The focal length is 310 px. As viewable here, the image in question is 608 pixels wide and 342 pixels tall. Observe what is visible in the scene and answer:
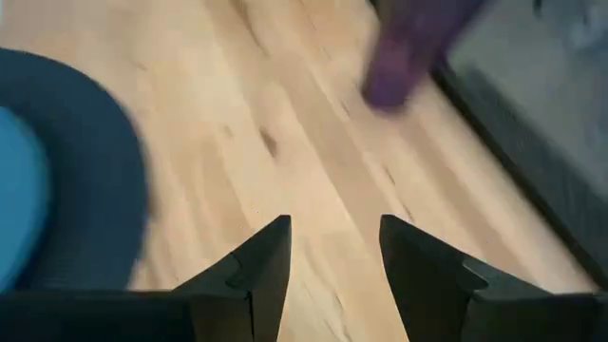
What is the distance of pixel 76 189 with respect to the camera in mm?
256

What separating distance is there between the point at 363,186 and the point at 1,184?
30.4 centimetres

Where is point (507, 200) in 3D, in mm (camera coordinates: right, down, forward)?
(207, 28, 313)

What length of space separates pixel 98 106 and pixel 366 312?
0.31 m

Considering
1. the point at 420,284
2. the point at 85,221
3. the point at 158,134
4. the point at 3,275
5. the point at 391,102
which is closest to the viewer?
the point at 420,284

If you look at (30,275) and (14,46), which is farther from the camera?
(14,46)

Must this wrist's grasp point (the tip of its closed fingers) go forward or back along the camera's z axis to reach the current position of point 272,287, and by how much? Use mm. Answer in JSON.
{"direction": "back", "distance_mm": 36}

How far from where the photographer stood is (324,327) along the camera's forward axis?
0.24 metres

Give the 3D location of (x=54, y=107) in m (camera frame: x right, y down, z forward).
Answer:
(-0.238, -0.062, 0.290)

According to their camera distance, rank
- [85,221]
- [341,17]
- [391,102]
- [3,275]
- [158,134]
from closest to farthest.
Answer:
[3,275] → [85,221] → [158,134] → [391,102] → [341,17]

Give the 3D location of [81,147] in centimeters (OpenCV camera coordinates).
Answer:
(-20.2, -2.3, 27.5)

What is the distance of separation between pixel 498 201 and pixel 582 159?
14.4 centimetres

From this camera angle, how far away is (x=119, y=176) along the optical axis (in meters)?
0.27

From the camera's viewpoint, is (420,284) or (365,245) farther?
(365,245)

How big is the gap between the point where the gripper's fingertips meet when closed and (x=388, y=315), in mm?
177

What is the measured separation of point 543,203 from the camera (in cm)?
30.8

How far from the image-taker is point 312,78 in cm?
35.6

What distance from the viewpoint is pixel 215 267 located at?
0.07 metres

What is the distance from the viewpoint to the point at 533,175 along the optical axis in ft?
1.03

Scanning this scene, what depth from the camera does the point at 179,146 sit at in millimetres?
293

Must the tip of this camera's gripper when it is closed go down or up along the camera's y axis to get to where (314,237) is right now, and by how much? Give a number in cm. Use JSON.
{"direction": "down", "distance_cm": 3.8}

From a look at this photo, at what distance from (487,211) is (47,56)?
48.1 centimetres

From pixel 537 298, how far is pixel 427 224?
26.0 cm

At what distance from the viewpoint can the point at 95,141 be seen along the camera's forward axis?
0.917 ft

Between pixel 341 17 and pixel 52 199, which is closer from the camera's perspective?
pixel 52 199

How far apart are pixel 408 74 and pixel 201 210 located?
0.23 metres

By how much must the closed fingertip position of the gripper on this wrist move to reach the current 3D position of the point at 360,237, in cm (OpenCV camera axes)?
(3.8, 3.9, 16.5)
